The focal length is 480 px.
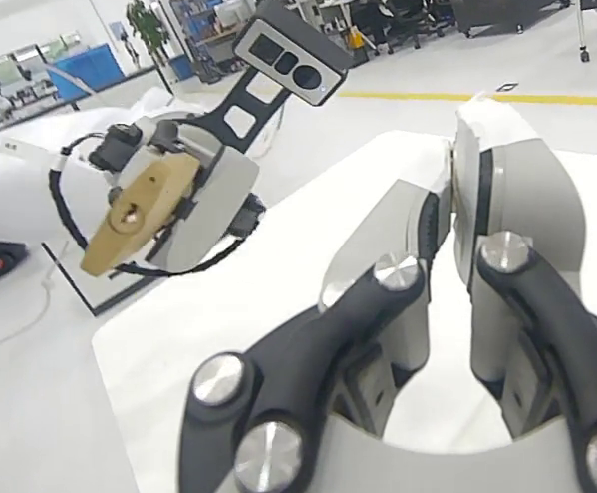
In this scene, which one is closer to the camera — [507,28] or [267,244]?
[267,244]

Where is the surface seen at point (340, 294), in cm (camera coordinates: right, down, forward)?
(0.8, 0.9, 9.1)

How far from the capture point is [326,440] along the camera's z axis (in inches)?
2.76

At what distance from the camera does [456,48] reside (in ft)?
13.64

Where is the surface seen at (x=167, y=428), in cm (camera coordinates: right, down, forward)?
(-12.5, 18.1, 56.7)

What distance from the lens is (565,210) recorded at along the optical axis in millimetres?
87

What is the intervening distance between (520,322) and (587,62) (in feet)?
10.63

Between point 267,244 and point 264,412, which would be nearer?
point 264,412

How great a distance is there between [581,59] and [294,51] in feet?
10.19

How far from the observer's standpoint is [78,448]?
1857mm

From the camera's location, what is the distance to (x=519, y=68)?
3004mm

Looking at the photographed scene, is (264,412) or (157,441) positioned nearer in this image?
(264,412)

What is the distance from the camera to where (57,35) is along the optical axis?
5970 mm

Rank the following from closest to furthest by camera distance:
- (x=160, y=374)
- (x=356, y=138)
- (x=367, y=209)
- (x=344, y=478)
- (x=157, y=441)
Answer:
1. (x=344, y=478)
2. (x=157, y=441)
3. (x=160, y=374)
4. (x=367, y=209)
5. (x=356, y=138)

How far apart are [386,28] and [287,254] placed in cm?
514.5

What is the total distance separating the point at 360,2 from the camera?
5100 mm

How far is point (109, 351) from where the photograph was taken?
0.76 metres

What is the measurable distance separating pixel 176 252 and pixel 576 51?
3.44m

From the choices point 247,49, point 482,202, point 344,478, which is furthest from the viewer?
point 247,49

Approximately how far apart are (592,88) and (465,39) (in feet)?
8.14

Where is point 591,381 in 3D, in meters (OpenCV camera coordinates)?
(0.040, 0.020, 0.063)

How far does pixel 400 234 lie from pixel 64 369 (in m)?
2.47

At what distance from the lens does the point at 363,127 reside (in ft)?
11.04
